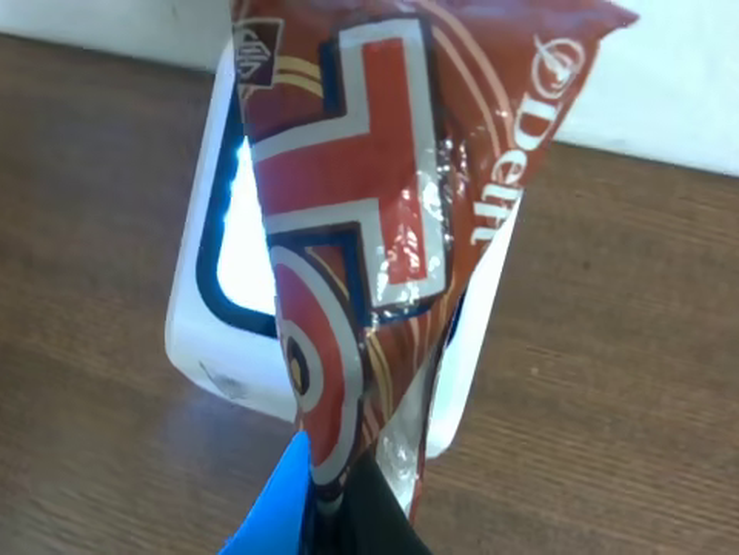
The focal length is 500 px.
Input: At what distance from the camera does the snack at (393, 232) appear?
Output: 6.9cm
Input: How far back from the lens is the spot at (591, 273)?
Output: 21.2cm
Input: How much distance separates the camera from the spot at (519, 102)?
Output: 7.4cm
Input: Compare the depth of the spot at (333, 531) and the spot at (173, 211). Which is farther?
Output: the spot at (173, 211)
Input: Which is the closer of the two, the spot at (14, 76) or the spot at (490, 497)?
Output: the spot at (490, 497)
